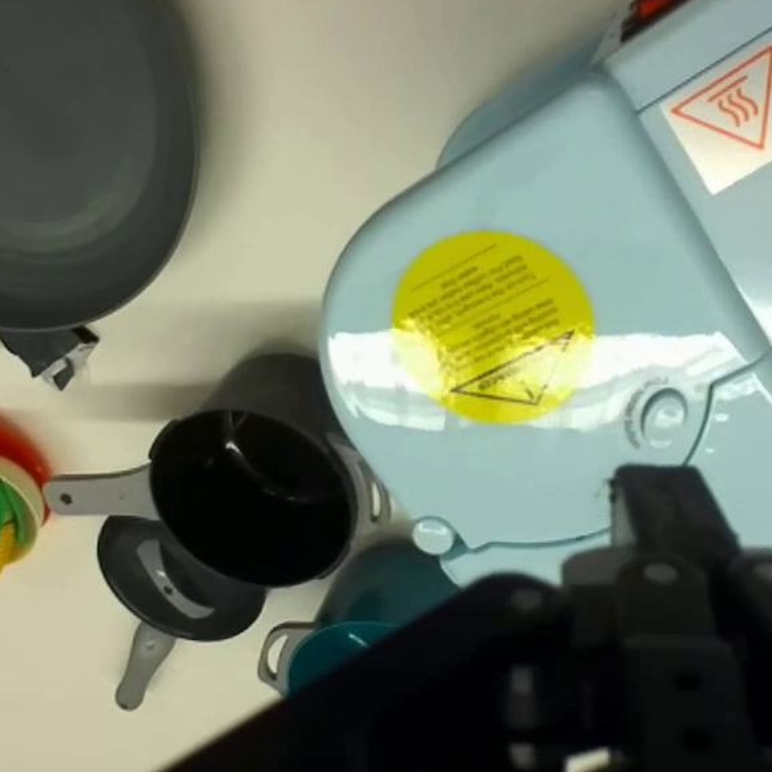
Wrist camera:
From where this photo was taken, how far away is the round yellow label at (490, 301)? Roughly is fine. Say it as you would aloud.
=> Thirty centimetres.
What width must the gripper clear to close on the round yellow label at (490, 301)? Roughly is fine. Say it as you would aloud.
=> Six centimetres.
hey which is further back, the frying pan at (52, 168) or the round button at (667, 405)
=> The frying pan.
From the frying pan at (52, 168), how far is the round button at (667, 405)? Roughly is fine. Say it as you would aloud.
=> Thirty-nine centimetres.
